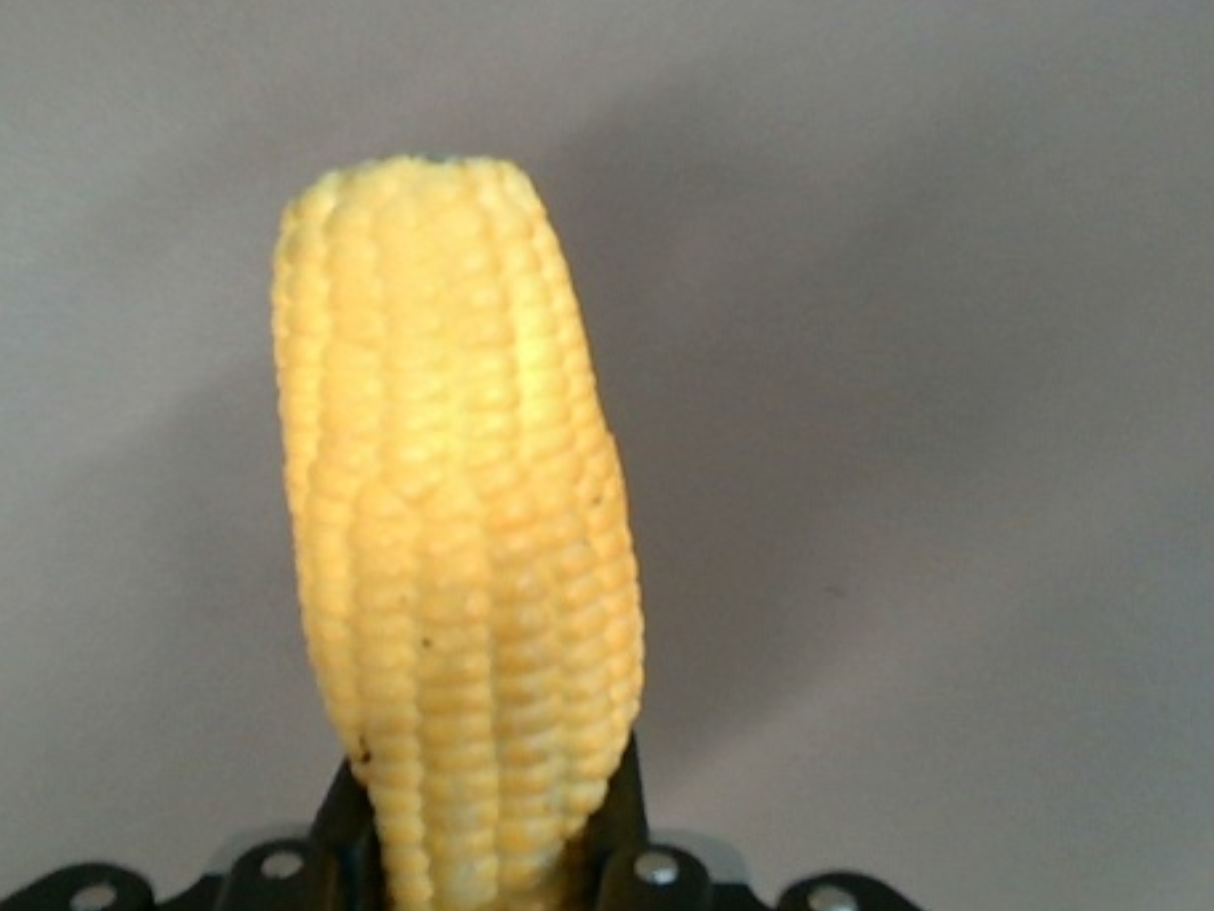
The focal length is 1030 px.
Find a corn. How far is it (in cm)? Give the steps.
Location: (451, 470)
Edges: (303, 624), (636, 582)
Size in pixels = sqrt((636 - 303)**2 + (624 - 582)**2) = 336 px
Physical size ~ 4.3 cm
Depth = focal length * physical size / size in pixels = 1030 * 4.3 / 336 = 13.2 cm
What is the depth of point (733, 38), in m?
0.240
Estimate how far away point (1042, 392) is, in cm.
27.2
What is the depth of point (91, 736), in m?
0.240
